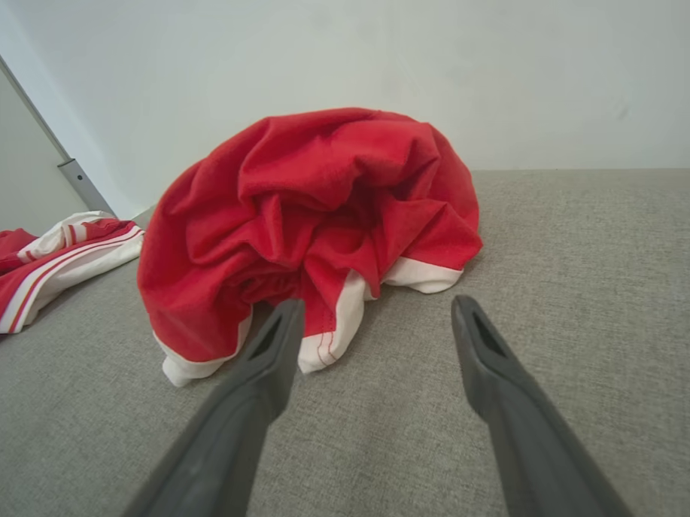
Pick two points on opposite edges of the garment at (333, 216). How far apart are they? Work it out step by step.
True size ≈ 17.6 cm
Edges: (154, 333), (447, 142)
Size in pixels = √((447 - 154)² + (333 - 142)²) = 350 px
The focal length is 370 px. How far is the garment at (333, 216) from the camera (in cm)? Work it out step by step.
Distance from the camera = focal length × true size / size in pixels = 370 × 17.6 / 350 = 18.6 cm
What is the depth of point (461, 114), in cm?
48.4
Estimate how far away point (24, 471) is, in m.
0.19
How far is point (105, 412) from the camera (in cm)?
20.3
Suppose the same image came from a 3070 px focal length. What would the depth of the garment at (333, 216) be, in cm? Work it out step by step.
Distance from the camera = focal length × true size / size in pixels = 3070 × 17.6 / 350 = 154.4 cm
